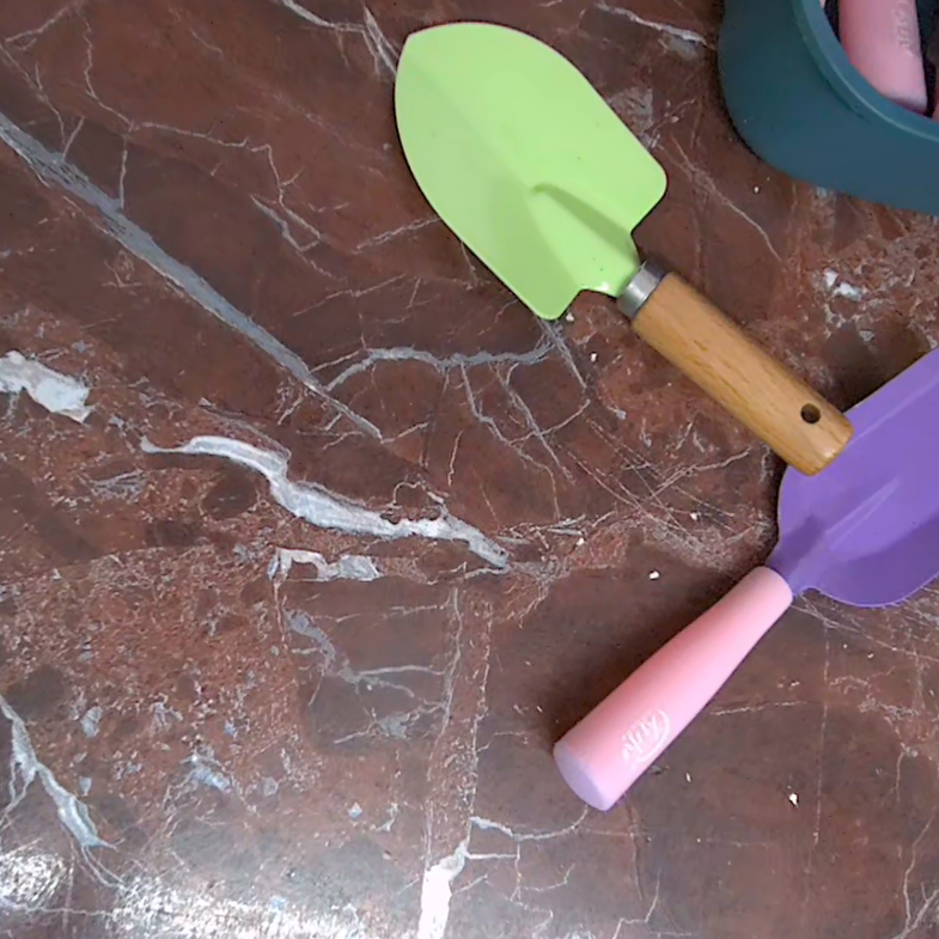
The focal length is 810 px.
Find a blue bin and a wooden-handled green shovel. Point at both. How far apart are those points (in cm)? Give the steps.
Blue bin: at (810, 111), depth ≈ 25.9 cm
Wooden-handled green shovel: at (530, 166), depth ≈ 28.0 cm
Difference in the image plane ≈ 8.8 cm
Depth difference = 28.0 - 25.9 = 2.1 cm
Total distance = sqrt(difference in the image plane^2 + depth difference^2) = sqrt(8.8^2 + 2.1^2) = 9.0 cm
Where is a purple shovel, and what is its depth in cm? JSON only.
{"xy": [873, 525], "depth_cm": 30.3}
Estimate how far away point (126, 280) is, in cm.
25.7
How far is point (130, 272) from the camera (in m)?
0.257
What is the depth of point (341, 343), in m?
0.270
